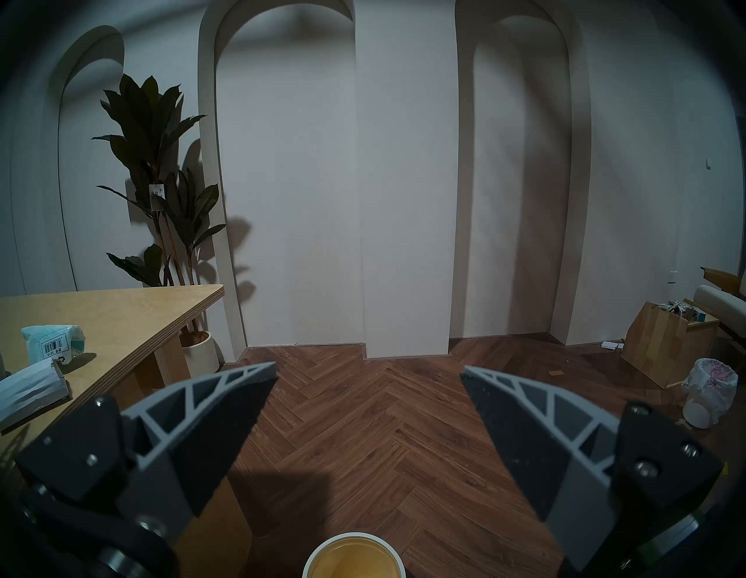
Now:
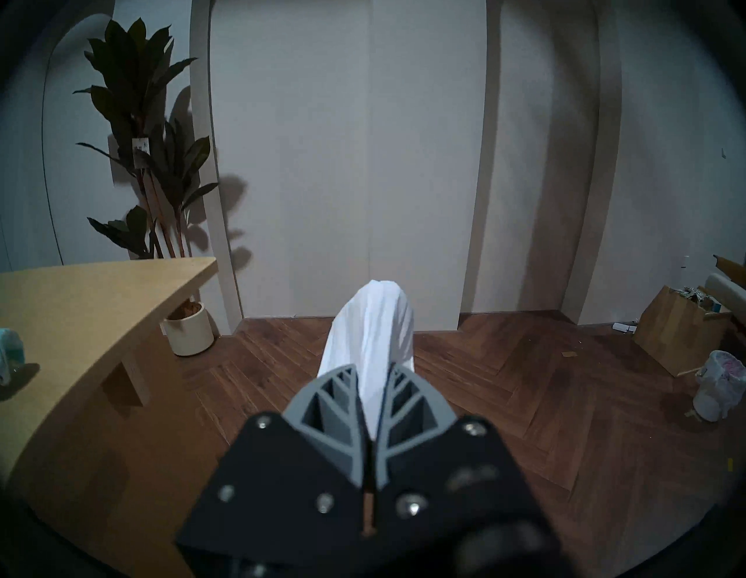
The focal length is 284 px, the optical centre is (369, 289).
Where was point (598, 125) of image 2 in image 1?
[571, 155]
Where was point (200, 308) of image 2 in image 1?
[207, 336]
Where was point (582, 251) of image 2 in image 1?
[564, 274]
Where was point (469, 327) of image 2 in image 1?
[459, 350]
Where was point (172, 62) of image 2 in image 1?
[183, 117]
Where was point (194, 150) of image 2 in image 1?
[204, 196]
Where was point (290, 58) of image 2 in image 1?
[288, 113]
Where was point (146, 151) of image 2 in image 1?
[161, 195]
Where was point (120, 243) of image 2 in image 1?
[137, 277]
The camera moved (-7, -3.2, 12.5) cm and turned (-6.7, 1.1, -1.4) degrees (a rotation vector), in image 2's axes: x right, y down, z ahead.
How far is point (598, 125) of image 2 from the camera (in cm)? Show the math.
Same point in image 1: (571, 155)
Lens distortion: too large to triangulate
Depth by eye ≈ 133.7 cm
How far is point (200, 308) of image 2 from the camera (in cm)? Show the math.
Same point in image 1: (207, 336)
Lens distortion: small
With the camera's turn undone = (207, 336) rotated by (6.7, -1.1, 1.4) degrees = (201, 299)
Disparity in y = 299 − 308 = -9 px, too small to triangulate
Depth by eye ≈ 141.2 cm
